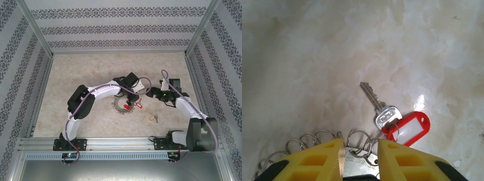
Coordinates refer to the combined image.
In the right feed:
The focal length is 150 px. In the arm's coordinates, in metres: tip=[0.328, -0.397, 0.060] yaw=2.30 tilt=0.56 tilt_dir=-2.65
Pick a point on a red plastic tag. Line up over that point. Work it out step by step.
Red plastic tag: pixel (416, 137)
Going straight down, the gripper lands at: (354, 133)
Offset right in the image ≈ 0.055 m
Offset up in the image ≈ -0.004 m
Image right, in the arm's axes = (cos(yaw), sin(yaw)) = (cos(2.30), sin(2.30)) = (-0.666, 0.746)
Image up, in the arm's axes = (-sin(yaw), cos(yaw)) = (-0.746, -0.666)
Move = offset right * image right + offset up * image up = 0.055 * (-0.666, 0.746) + (-0.004) * (-0.746, -0.666) = (-0.034, 0.044) m
New position = tip + move = (0.328, -0.397) + (-0.034, 0.044) = (0.294, -0.353) m
Length of the move = sqrt((-0.034)^2 + 0.044^2) = 0.056 m
Lined up before moving (within 0.02 m)? 0.056 >= 0.02, so no
